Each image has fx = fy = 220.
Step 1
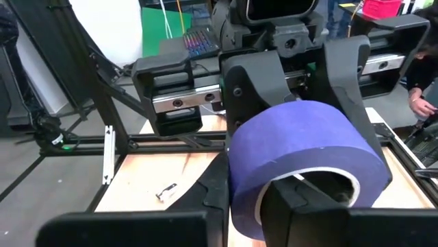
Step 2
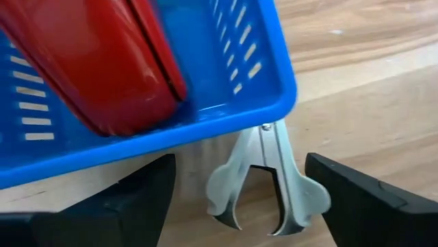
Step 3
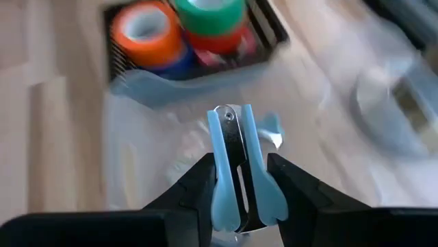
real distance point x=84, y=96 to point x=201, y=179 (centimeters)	23.0
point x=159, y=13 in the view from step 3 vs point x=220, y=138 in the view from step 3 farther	point x=159, y=13 in the view from step 3
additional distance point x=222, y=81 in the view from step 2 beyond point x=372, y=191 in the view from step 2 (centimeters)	5.1
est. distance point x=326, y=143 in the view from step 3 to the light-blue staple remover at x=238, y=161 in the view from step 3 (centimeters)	14.1
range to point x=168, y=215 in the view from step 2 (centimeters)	12.1
